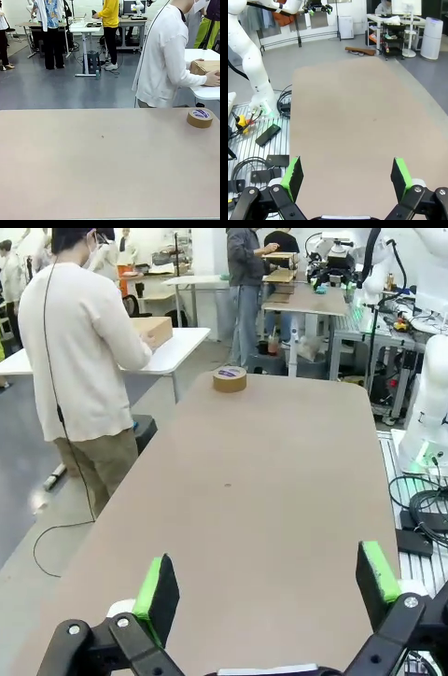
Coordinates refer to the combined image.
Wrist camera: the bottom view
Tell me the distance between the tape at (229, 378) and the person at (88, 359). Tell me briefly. I get 0.461 meters.
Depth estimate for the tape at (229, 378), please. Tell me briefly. I'd estimate 1.054 meters.
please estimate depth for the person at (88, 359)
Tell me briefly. Depth: 1.004 meters.
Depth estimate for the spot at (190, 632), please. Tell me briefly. The depth is 0.470 meters.
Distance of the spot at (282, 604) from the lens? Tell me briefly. 0.502 meters from the camera.
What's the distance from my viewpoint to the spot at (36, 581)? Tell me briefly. I'd say 1.492 meters.
